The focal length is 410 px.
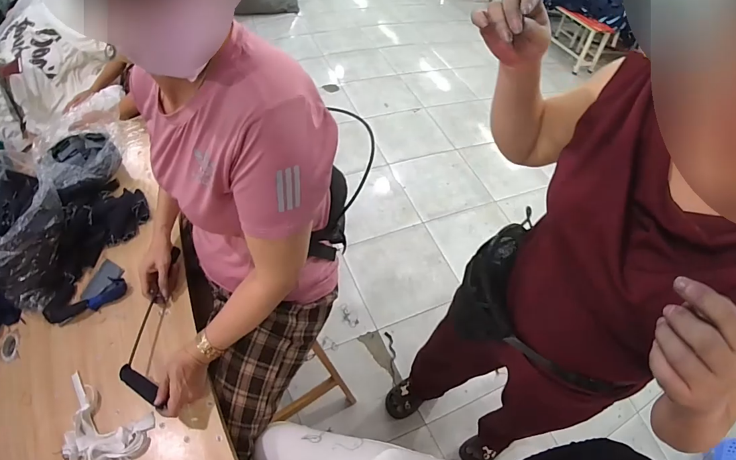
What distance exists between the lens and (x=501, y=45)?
424 millimetres

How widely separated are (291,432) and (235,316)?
257 mm

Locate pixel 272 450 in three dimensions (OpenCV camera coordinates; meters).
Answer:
(-0.184, 0.372, 0.632)

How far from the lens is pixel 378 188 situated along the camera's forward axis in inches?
81.95

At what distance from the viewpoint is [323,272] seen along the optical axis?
69.5 cm

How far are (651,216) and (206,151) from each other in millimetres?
492

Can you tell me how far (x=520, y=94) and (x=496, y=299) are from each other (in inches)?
11.80

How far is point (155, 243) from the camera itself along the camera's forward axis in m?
0.702

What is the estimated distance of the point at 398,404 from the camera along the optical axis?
135.6 centimetres

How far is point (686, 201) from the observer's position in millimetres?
334

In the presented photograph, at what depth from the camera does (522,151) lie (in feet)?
1.914

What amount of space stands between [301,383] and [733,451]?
1.869m

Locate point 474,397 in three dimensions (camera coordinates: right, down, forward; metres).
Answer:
(0.388, 0.636, 1.438)

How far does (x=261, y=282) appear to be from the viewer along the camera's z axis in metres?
0.546

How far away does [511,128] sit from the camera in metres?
0.553

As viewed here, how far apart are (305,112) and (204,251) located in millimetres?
358

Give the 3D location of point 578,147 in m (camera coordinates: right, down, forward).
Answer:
(0.238, -0.100, 0.426)
